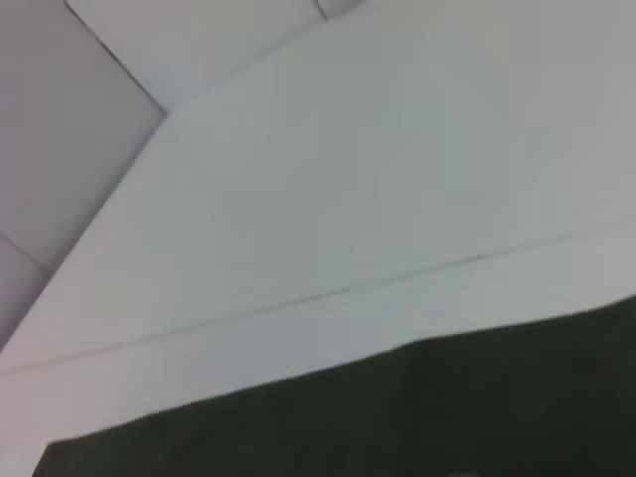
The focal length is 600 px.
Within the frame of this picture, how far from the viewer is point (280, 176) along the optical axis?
2.186ft

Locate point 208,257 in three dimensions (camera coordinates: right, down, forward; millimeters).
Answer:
(-124, 19, 645)

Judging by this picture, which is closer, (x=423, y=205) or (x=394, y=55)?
(x=423, y=205)

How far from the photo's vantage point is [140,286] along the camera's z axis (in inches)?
27.89

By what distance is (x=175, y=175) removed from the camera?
91.5cm

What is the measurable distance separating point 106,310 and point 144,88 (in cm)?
59.4

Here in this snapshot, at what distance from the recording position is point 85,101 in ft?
3.505

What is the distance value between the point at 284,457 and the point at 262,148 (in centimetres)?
47.1

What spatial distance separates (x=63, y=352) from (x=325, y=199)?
382 mm

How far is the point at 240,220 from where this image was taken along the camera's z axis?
656mm

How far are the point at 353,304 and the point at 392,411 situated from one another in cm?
11.0

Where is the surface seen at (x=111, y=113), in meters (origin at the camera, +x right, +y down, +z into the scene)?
(-0.388, -0.231, 1.109)

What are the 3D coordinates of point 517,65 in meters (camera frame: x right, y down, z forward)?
(0.164, -0.148, 0.514)

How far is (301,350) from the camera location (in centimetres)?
43.2

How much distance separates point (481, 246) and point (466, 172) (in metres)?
0.085

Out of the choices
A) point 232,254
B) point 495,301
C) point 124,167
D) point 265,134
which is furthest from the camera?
point 124,167

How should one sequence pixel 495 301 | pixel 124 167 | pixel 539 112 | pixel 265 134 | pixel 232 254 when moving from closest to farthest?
pixel 495 301, pixel 539 112, pixel 232 254, pixel 265 134, pixel 124 167

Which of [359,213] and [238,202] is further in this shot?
[238,202]

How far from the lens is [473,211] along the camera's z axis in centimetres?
41.8

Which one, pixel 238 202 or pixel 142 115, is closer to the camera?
pixel 238 202

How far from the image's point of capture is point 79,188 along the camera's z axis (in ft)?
3.363

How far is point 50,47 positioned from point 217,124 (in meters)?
0.336

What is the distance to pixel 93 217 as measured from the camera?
3.402 ft
